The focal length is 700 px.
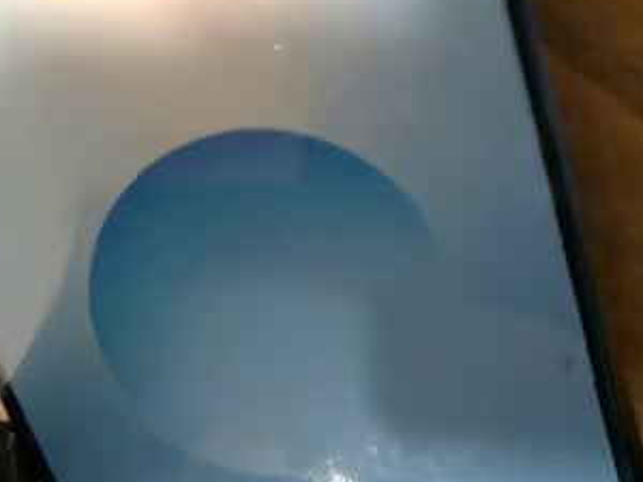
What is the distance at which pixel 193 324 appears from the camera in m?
0.09

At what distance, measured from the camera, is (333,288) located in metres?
0.09

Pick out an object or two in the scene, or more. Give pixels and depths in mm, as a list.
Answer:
- phone (279, 219): 85 mm

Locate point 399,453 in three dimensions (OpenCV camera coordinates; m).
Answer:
(0.010, 0.028, 0.093)

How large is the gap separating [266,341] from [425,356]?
0.067ft

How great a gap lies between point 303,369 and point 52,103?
45 mm

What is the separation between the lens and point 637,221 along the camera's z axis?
8.6 cm

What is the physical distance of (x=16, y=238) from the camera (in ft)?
0.30

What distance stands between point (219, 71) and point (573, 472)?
69mm

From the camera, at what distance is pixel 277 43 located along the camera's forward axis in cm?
8.0

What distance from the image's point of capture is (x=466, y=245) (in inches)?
3.32

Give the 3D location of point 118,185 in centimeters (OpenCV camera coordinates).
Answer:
(-2.5, -0.7, 8.6)

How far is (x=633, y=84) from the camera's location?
8.2cm

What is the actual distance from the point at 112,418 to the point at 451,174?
0.06m

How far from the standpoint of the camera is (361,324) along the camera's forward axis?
8.8cm
